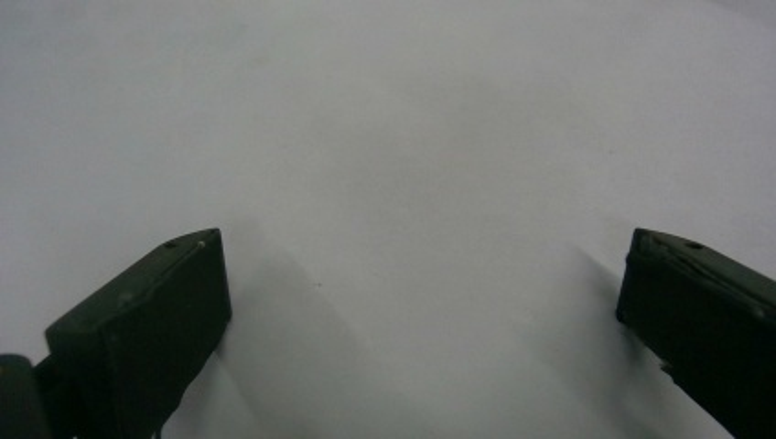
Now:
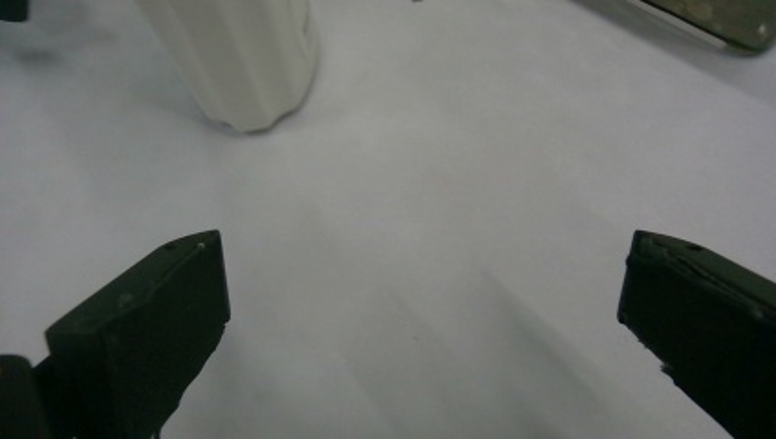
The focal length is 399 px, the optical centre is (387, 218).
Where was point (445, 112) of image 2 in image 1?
[369, 24]
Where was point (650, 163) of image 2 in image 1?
[607, 75]
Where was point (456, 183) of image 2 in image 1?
[379, 102]
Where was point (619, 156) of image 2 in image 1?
[572, 68]
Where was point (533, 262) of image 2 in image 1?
[470, 188]
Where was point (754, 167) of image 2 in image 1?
[723, 76]
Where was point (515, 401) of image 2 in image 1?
[444, 353]
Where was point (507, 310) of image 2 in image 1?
[438, 244]
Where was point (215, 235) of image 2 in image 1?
on the gripper
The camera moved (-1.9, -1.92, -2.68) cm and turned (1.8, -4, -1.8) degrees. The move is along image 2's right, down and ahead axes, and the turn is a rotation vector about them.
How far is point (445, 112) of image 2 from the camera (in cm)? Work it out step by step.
Match in image 1: (369, 24)
Lens distortion: small
With the camera's turn undone = (369, 24) rotated by (-1.8, 4, 1.8) degrees = (403, 39)
Parallax in y = 39 - 112 = -73 px
Pixels from centre = 39 - 218 = -179 px
Depth = (focal length * move down - pixels from centre * move ahead) / parallax = (399 * (-1.92) - (-179) * (-2.68)) / (-73) = (-766.08 - 479.72) / (-73) = -1245.8 / (-73) = 17.1 cm
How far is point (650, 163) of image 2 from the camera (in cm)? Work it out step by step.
Match in image 1: (607, 75)
Lens distortion: small
With the camera's turn undone = (607, 75) rotated by (-1.8, 4, 1.8) degrees = (647, 91)
Parallax in y = 91 - 163 = -72 px
Pixels from centre = 91 - 218 = -127 px
Depth = (focal length * move down - pixels from centre * move ahead) / parallax = (399 * (-1.92) - (-127) * (-2.68)) / (-72) = (-766.08 - 340.36) / (-72) = -1106.44 / (-72) = 15.4 cm
